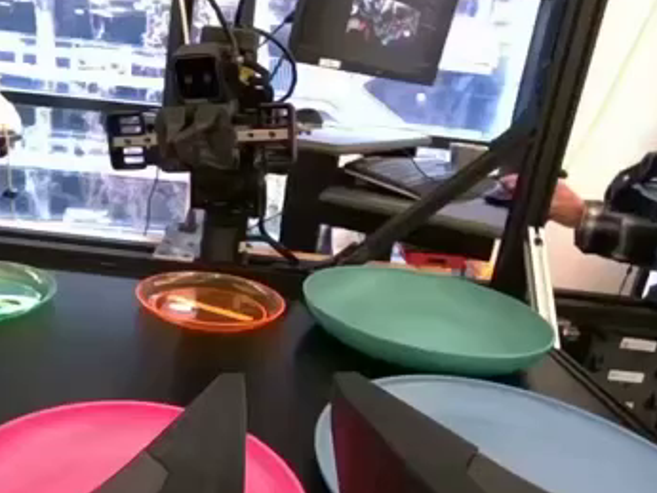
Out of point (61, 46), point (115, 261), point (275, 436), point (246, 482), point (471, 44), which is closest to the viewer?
point (246, 482)

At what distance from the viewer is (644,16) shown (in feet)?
10.263

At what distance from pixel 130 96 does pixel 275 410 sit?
282.7 centimetres

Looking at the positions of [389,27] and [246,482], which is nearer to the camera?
[246,482]

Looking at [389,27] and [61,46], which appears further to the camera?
[61,46]

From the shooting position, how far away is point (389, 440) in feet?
0.256

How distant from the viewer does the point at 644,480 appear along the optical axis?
448mm

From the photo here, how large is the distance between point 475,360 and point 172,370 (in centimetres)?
26.8

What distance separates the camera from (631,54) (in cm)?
316.2

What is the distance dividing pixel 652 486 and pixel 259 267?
1.536 feet

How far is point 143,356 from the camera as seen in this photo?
522mm

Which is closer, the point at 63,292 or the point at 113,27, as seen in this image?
the point at 63,292

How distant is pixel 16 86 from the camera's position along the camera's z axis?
285.2 cm

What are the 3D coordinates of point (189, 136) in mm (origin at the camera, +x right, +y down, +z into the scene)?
(-130, -102, 565)

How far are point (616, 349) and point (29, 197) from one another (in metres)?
2.856

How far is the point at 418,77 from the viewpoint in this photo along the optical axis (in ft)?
4.556

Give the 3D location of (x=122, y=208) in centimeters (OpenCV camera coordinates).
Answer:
(-106.7, -20.0, 308.9)

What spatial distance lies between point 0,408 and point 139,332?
0.574 ft

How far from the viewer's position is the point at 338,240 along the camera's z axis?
45.46 inches

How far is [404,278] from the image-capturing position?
2.490 ft

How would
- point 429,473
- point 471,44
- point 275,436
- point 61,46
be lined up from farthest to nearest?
point 471,44
point 61,46
point 275,436
point 429,473

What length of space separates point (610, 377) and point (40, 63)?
286.4 cm

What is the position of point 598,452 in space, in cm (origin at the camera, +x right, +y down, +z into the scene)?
(19.6, 15.2, 47.9)
